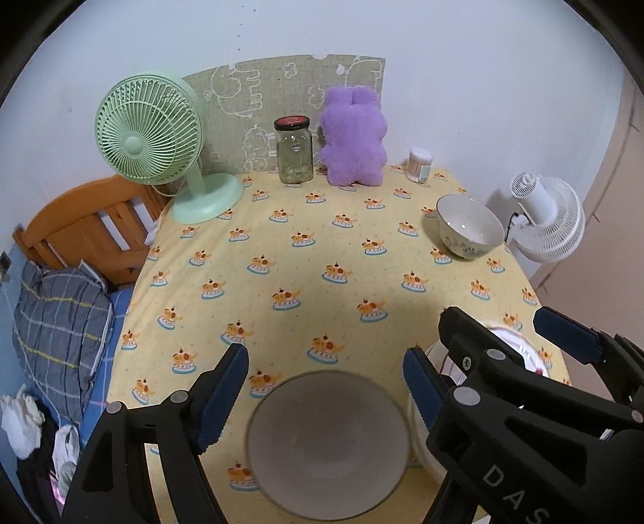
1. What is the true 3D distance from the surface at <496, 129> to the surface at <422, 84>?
27.4cm
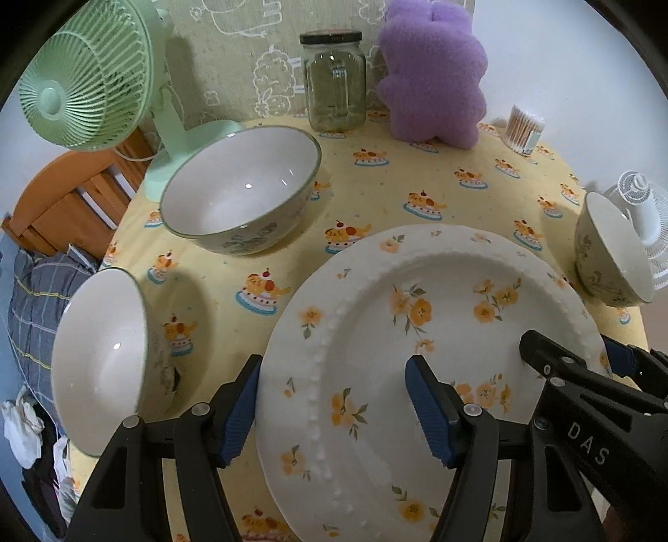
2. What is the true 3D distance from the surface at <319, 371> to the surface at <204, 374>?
11.1cm
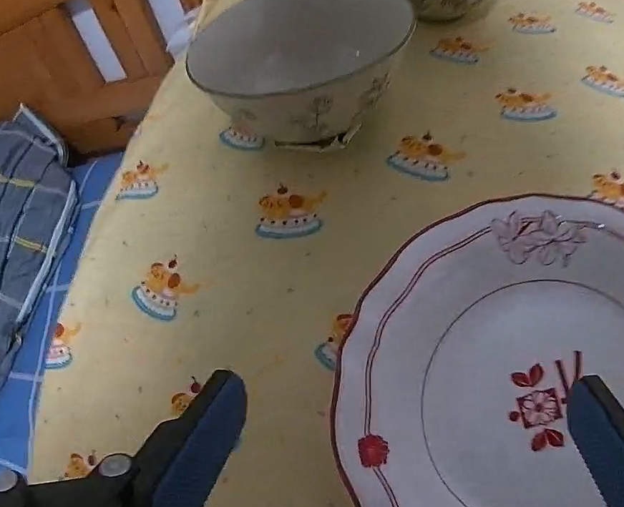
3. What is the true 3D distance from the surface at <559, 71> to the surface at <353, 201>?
18.7cm
